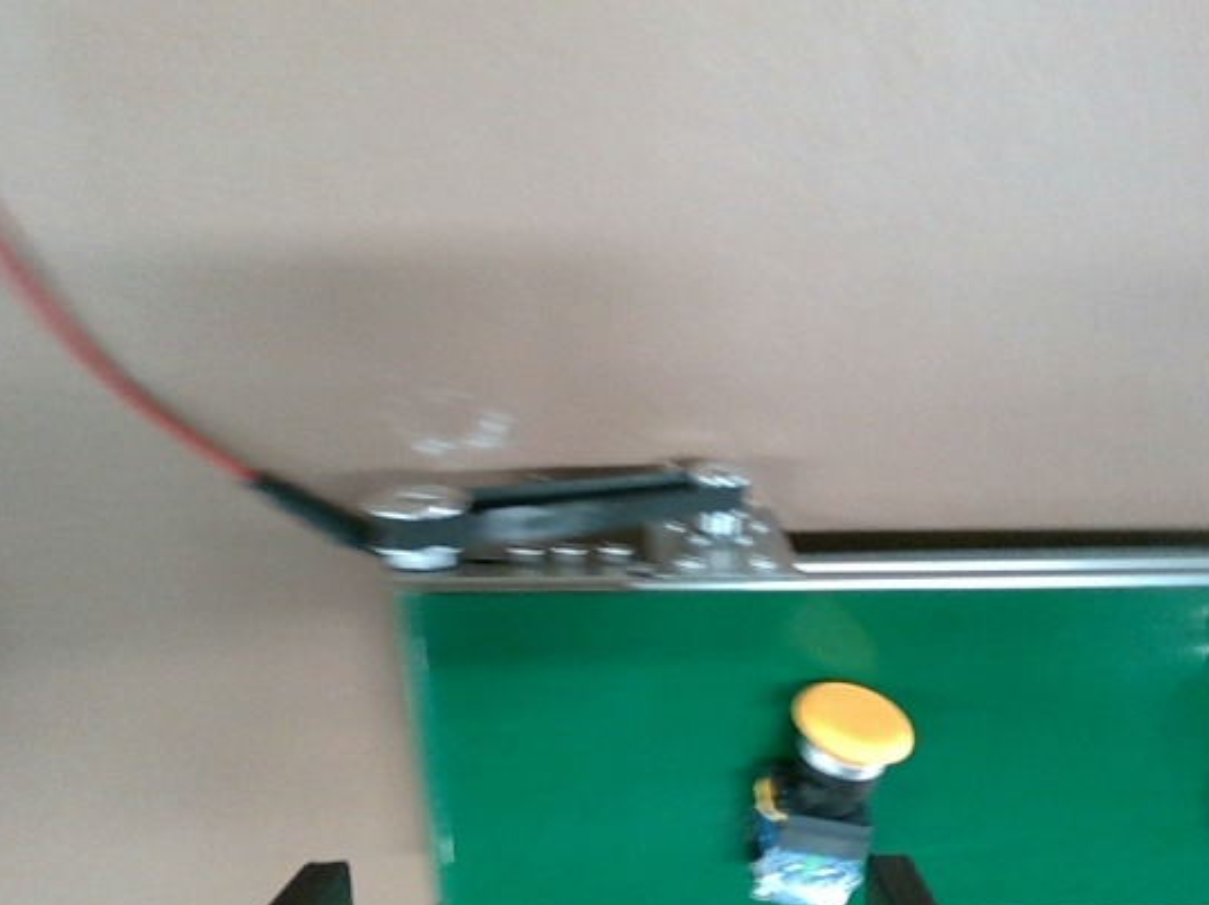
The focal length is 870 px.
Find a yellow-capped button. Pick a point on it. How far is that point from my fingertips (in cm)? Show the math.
Where the fingertips would meet: pixel (615, 877), depth ≈ 16.4 cm
Yellow-capped button: pixel (846, 719), depth ≈ 29.6 cm
Ahead = object depth - fingertip depth = 29.6 - 16.4 = 13.2 cm
Right of the fingertips ≈ 7.0 cm
Down from the fingertips ≈ -0.4 cm
Straight-line distance = sqrt(ahead^2 + right^2 + down^2) = sqrt(13.2^2 + 7.0^2 + (-0.4)^2) = 14.9 cm
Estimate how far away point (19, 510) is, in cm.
33.2
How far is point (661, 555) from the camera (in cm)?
29.8
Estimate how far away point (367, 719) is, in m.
0.379
